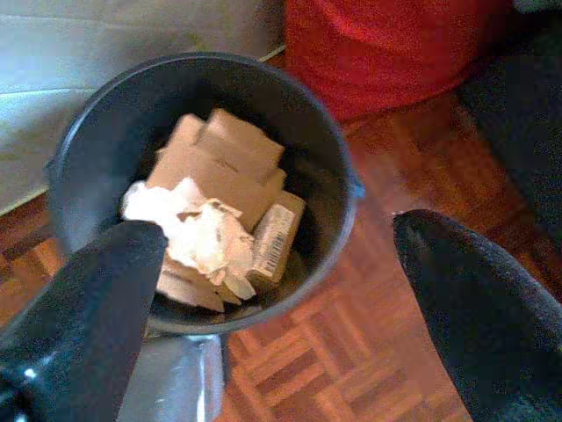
far object the printed label at pixel (273, 242) vs the wooden parquet floor at pixel (351, 352) ... wooden parquet floor
lens-to-black bin at pixel (205, 189) distance (cm) ... 44.4
pixel (356, 338) vs pixel (468, 334) nearer ... pixel (468, 334)
direct distance the black bin at pixel (205, 189)–the printed label at pixel (273, 242) (cm) ... 10.8
viewer distance to pixel (334, 306) (cm) ... 62.2
